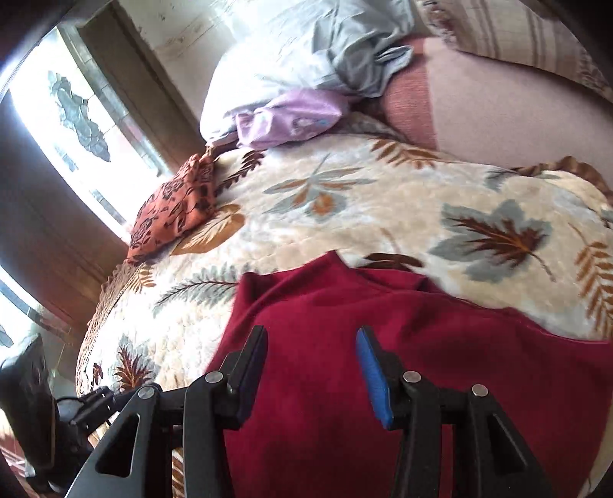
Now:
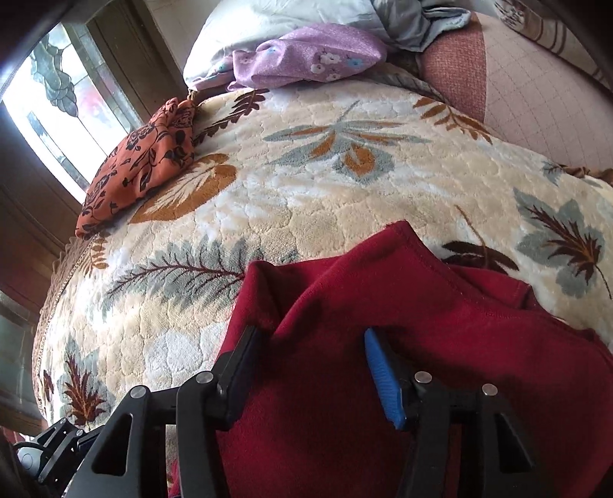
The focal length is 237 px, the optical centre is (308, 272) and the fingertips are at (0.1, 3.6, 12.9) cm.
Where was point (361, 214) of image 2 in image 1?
[314, 244]
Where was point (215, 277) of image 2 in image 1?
[231, 287]
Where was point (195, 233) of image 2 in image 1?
[219, 261]
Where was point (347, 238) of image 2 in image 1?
[306, 259]
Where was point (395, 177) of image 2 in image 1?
[344, 214]
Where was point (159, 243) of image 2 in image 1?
[195, 268]
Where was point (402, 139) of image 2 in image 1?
[355, 182]
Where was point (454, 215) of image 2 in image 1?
[379, 236]
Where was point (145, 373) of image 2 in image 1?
[183, 348]
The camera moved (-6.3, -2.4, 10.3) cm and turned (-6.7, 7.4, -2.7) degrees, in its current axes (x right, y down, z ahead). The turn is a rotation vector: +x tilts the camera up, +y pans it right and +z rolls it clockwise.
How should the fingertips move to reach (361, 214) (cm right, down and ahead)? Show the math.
Same point in image 1: (314, 244)
Lens distortion: small
With the camera's turn undone = (314, 244) rotated by (6.7, -7.4, 2.7) degrees = (285, 215)
Shift in x = 285 - 361 = -76 px
Pixels from centre = 285 - 308 = -23 px
Depth = (focal length · move right - pixels from centre · move ahead) / shift = (237 · (-6.3) - (-23) · 10.3) / (-76) = (-1493.1 - (-236.9)) / (-76) = -1256.2 / (-76) = 16.5 cm
Right of the camera ≈ 3.9 cm
Down from the camera ≈ -4.2 cm
Offset = (right, down, depth) - fingertips = (3.9, -4.2, 16.5) - (0.1, 3.6, 12.9) = (3.8, -7.8, 3.6) cm
Is that point where the fingertips would close? no
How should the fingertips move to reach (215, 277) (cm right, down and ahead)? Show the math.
Same point in image 1: (231, 287)
Lens distortion: small
With the camera's turn undone = (231, 287) rotated by (6.7, -7.4, 2.7) degrees = (195, 255)
Shift in y = 255 - 277 = -22 px
Pixels from centre = 255 - 272 = -17 px
Depth = (focal length · move down - pixels from centre · move ahead) / shift = (237 · (-2.4) - (-17) · 10.3) / (-22) = (-568.8 - (-175.1)) / (-22) = -393.7 / (-22) = 17.9 cm
Right of the camera ≈ -7.4 cm
Down from the camera ≈ 0.4 cm
Offset = (right, down, depth) - fingertips = (-7.4, 0.4, 17.9) - (0.1, 3.6, 12.9) = (-7.5, -3.2, 5.0) cm
Is that point where the fingertips would close? no
